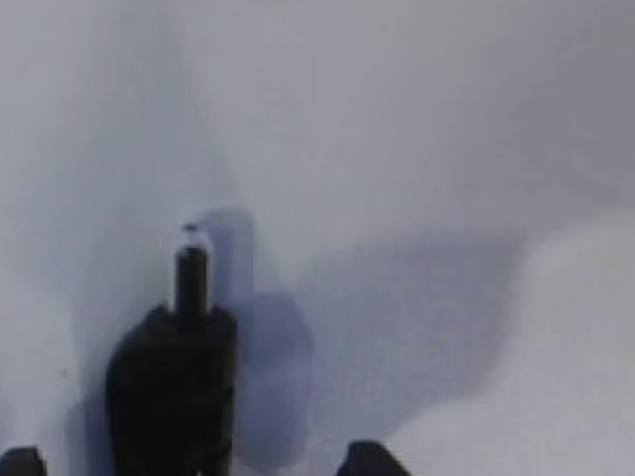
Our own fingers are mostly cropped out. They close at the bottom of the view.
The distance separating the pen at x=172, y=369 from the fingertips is 0.6 inches.
